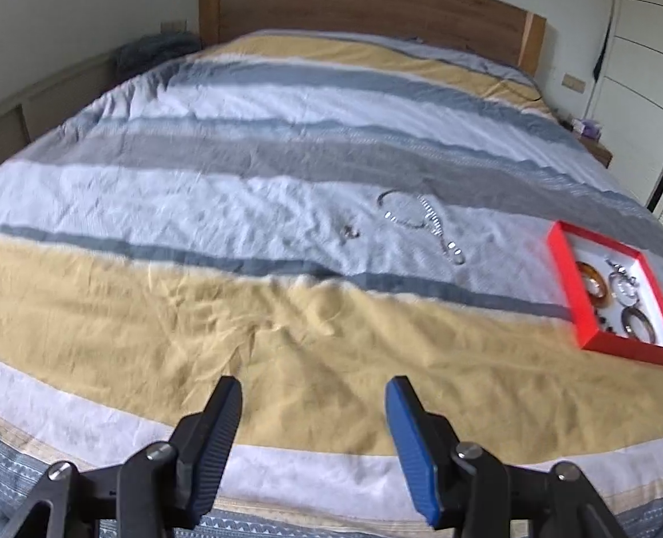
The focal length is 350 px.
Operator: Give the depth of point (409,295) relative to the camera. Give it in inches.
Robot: 13.7 in.
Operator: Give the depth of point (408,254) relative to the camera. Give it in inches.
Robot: 15.4 in.
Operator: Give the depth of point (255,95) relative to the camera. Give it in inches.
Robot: 32.2 in.
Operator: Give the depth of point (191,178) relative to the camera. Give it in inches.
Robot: 18.9 in.
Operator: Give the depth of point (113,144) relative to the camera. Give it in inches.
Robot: 22.1 in.
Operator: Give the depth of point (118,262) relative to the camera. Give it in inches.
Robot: 13.3 in.
